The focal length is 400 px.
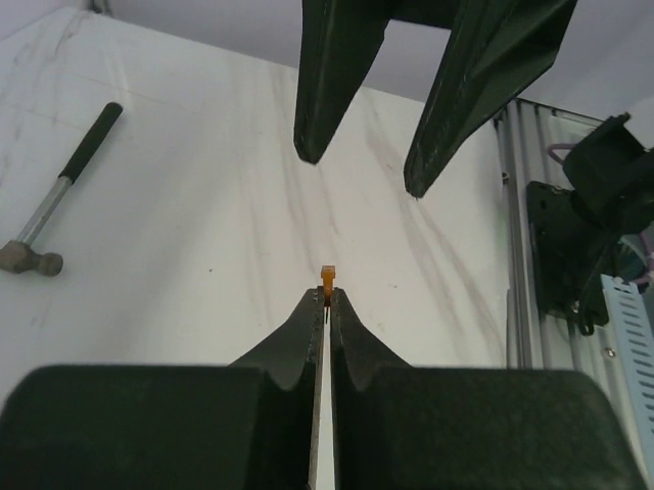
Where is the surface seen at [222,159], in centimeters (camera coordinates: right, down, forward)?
(-12.3, -10.2, 46.9)

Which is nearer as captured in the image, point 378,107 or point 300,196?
point 300,196

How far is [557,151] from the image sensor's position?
567mm

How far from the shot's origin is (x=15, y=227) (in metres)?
0.371

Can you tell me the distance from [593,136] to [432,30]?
0.983ft

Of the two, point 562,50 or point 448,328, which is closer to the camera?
point 448,328

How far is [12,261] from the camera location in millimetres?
335

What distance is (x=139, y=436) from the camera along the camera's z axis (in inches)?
1.21

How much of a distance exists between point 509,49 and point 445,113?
35mm

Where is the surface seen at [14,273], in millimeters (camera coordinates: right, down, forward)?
(-269, 23, 340)

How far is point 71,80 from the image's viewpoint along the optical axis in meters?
0.515

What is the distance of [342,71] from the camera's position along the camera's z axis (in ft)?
0.446

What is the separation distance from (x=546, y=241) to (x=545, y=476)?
1.577 ft

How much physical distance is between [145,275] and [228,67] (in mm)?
369

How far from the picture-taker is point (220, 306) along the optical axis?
13.95 inches

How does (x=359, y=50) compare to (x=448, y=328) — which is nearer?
(x=359, y=50)

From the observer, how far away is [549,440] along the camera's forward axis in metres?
0.030
